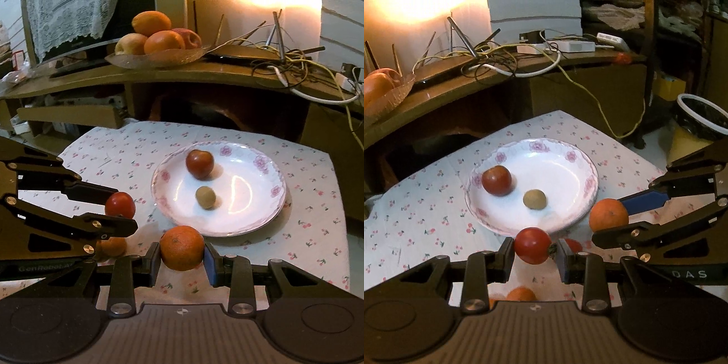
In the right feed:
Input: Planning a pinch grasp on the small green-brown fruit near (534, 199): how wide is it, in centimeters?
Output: Roughly 3.1cm.
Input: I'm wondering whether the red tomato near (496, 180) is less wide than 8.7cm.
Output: Yes.
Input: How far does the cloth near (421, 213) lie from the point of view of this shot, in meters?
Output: Roughly 0.297m.
